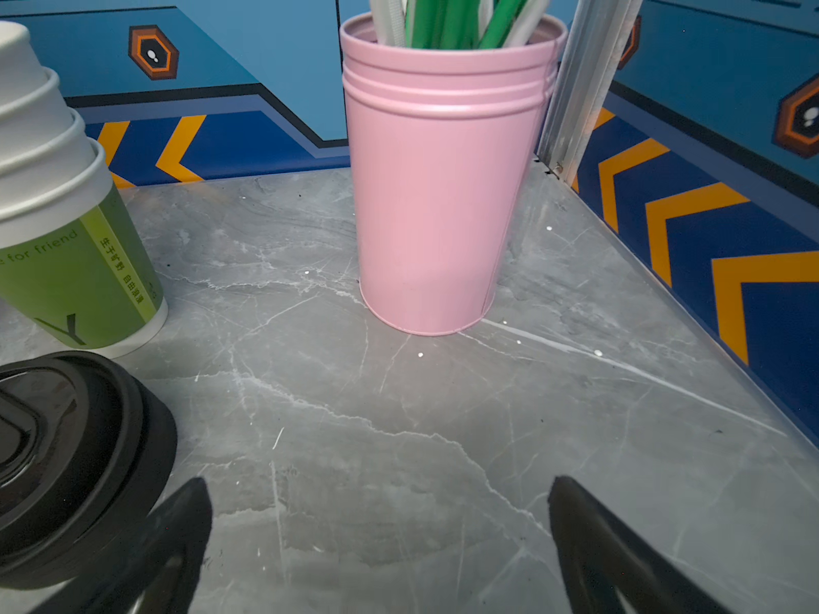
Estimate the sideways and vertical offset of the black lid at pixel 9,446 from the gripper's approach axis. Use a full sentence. Aligning the claw with the black lid at pixel 9,446 in the gripper's own frame takes 15.3 cm left and 2.6 cm down.
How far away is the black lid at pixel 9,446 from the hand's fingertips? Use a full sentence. The gap between the jaw tips and the black lid at pixel 9,446 is about 16.0 cm.
